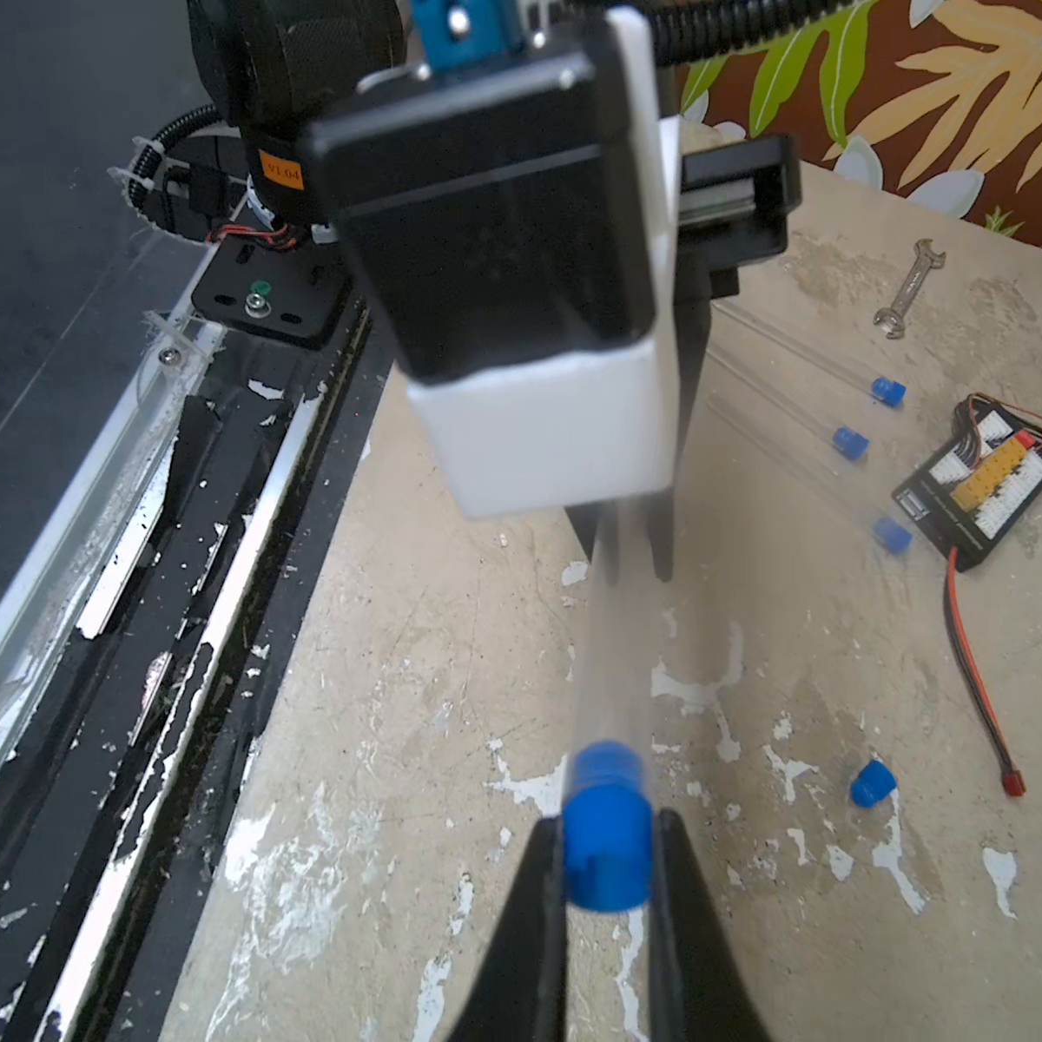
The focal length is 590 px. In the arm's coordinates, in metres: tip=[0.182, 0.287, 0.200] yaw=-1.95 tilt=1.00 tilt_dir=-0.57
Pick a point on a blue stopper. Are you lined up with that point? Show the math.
Blue stopper: pixel (607, 854)
Spot straight below the gripper: (601, 852)
Error right in the image ~ -0.002 m
Error up in the image ~ 0.000 m
Image right, in the arm's axes = (cos(yaw), sin(yaw)) = (cos(-1.95), sin(-1.95)) = (-0.370, -0.929)
Image up, in the arm's axes = (-sin(yaw), cos(yaw)) = (0.929, -0.370)
Move = error right * image right + error up * image up = -0.002 * (-0.370, -0.929) + 0.000 * (0.929, -0.370) = (0.001, 0.002) m
Target = tip + move = (0.182, 0.287) + (0.001, 0.002) = (0.183, 0.289) m
Distance to move = sqrt(0.001**2 + 0.002**2) = 0.002 m
Lined up (within 0.02 m)? 0.002 < 0.02, so yes
